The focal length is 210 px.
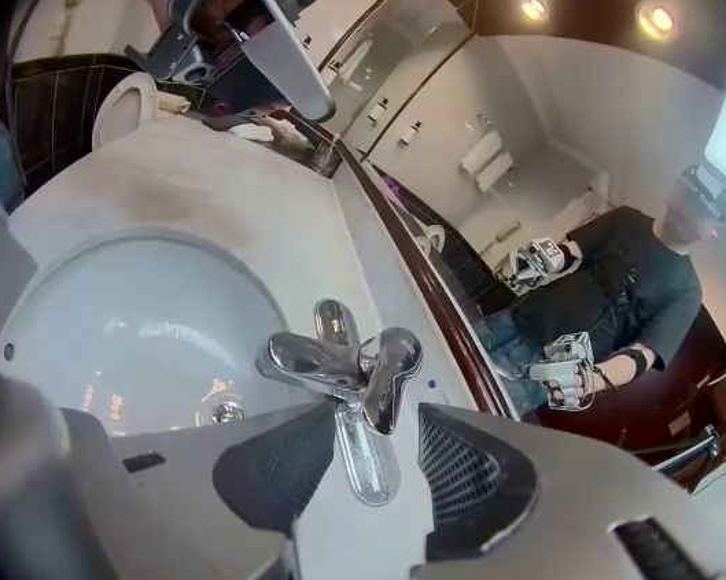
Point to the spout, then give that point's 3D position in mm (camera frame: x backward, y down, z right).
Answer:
(308, 355), at (-142, 47, -39)

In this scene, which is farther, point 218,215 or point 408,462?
point 218,215

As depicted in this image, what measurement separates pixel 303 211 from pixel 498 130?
5.475 ft

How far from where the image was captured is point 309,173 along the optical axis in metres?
0.670

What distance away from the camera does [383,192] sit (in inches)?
18.47

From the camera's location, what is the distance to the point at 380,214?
0.429 m

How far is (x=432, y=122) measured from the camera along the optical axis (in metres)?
1.090

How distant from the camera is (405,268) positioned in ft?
1.091

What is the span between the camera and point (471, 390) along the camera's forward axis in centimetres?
20.3

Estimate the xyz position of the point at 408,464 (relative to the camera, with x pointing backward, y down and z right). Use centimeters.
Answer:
(-20.6, 21.6, 5.3)

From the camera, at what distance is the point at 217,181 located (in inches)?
13.60

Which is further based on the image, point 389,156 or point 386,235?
point 389,156

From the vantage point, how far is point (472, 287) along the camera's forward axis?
1.690 meters

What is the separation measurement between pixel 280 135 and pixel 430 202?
124.0 centimetres

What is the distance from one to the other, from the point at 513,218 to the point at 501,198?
0.233 m

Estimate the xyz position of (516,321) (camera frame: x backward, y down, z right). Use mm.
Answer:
(-648, 114, 567)

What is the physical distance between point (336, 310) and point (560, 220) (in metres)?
1.870

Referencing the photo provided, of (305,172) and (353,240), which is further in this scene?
(305,172)
